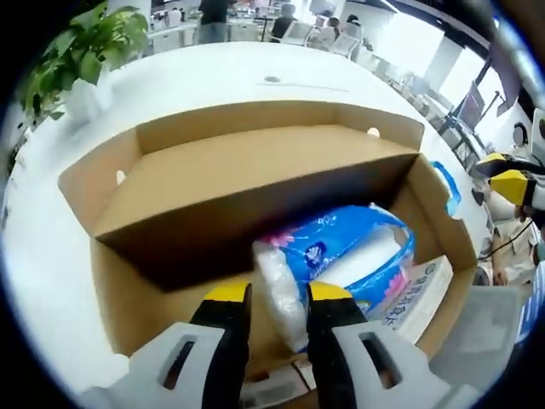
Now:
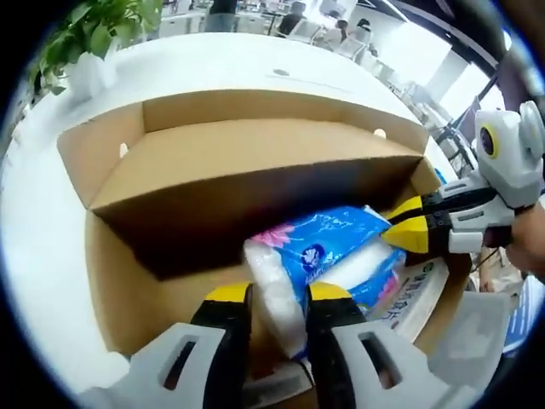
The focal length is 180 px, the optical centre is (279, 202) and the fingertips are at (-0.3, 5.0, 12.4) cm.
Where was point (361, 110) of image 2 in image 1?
[353, 110]
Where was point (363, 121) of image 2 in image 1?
[356, 122]
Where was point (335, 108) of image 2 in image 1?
[328, 111]
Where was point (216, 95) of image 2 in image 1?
[209, 112]
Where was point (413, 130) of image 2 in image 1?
[406, 127]
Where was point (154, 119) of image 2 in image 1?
[149, 142]
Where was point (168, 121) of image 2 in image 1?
[163, 142]
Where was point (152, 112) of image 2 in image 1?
[147, 136]
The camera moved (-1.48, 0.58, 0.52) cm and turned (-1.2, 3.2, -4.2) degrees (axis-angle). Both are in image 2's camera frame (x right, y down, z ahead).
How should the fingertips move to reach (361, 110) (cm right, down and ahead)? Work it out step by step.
In image 1: (353, 110)
Lens distortion: too large to triangulate
Depth ≈ 23.3 cm
Right of the camera ≈ 12.8 cm
Down from the camera ≈ -14.4 cm
From the fingertips = (right, down, depth) - fingertips = (12.8, -14.4, 23.3) - (-0.3, 5.0, 12.4) = (13.1, -19.4, 10.9) cm
Is that point where the fingertips would close? no
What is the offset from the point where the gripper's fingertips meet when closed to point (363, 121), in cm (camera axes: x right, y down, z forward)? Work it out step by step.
In image 1: (356, 122)
Lens distortion: too large to triangulate
Depth ≈ 23.5 cm
Right of the camera ≈ 12.9 cm
Down from the camera ≈ -12.5 cm
From the fingertips = (right, down, depth) - fingertips = (12.9, -12.5, 23.5) - (-0.3, 5.0, 12.4) = (13.2, -17.5, 11.1) cm
Is that point where the fingertips would close? no
